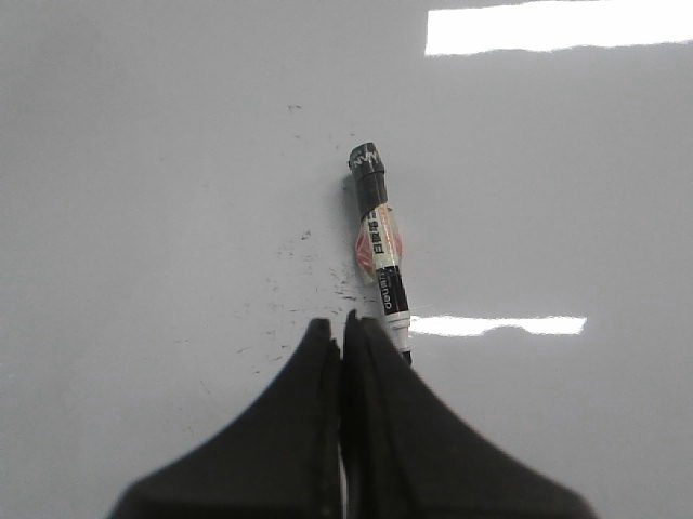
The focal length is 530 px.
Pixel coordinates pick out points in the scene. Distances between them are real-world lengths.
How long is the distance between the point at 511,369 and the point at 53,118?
0.350 metres

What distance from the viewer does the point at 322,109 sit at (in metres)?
0.367

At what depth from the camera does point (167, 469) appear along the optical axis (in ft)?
0.202

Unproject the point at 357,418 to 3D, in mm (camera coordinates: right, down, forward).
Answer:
(2, 33, 95)

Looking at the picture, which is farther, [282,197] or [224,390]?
[282,197]

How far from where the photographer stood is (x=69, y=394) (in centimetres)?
33.2

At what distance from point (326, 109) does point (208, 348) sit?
177mm

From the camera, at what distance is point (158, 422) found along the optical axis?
1.070 feet

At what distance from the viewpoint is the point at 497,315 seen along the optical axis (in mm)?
333

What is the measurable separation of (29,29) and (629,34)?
0.427m

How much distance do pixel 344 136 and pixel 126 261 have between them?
0.167 metres

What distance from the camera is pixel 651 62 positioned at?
14.31 inches

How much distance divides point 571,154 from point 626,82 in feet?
0.211

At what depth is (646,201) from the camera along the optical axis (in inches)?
13.54

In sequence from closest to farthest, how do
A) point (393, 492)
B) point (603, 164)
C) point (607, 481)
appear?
point (393, 492)
point (607, 481)
point (603, 164)

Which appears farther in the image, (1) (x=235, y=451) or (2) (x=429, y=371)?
(2) (x=429, y=371)

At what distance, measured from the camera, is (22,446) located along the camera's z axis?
32.6cm

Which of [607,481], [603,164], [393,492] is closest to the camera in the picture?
[393,492]

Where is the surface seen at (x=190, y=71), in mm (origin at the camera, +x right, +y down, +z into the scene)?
(-111, -116, 378)

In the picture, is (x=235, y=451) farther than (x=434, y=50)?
No

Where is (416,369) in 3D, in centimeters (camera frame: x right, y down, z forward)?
(4.2, 8.2, 32.6)

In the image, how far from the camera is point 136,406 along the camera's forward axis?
32.9cm

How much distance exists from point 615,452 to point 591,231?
0.132 meters
